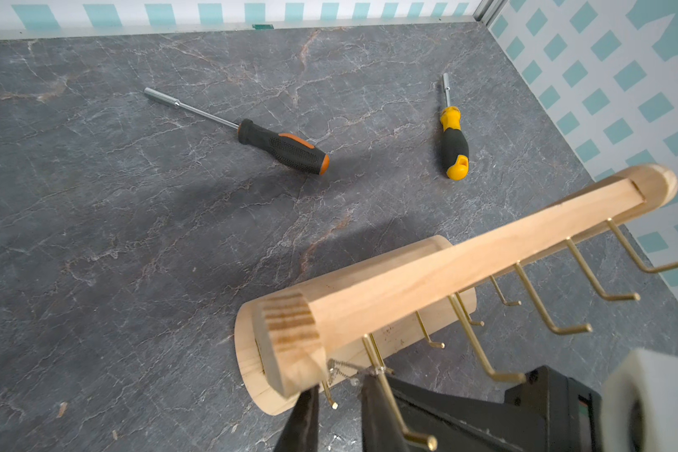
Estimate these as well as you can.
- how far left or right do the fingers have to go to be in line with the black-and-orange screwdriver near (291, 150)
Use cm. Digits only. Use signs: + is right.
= -4.8
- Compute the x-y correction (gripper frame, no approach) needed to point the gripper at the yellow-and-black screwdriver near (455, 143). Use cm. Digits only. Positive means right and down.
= [+15.6, -3.0]
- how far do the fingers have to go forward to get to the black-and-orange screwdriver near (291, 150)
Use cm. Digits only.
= 23.8
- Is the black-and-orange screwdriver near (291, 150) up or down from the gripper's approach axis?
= up
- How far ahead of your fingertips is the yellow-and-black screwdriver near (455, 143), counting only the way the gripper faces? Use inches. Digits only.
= 12.8
